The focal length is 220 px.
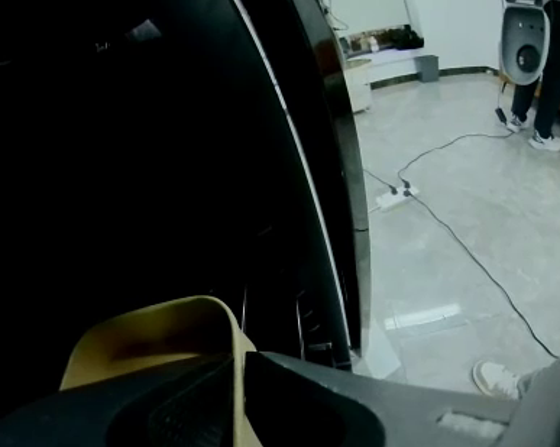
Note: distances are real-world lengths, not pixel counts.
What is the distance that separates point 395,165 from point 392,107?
1037mm

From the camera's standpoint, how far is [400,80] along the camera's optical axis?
7.853 ft

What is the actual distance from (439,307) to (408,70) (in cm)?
290.3

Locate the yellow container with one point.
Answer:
(159, 337)

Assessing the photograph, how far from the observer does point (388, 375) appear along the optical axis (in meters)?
0.610

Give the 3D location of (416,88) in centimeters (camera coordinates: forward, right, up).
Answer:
(216.7, 156.9, 152.1)

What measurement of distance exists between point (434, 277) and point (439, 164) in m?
0.813

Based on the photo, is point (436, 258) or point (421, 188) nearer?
point (436, 258)

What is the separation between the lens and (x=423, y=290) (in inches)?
30.71

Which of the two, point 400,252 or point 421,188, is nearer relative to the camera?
point 400,252

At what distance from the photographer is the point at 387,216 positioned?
1.104 m

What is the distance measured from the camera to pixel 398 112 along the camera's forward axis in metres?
1.871

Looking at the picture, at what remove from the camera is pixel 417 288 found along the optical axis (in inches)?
31.26

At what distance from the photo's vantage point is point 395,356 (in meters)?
0.648

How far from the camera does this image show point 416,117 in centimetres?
170.6

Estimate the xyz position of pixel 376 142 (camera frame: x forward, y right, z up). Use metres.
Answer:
(1.617, 0.747, 0.620)

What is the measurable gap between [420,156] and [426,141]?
0.743ft
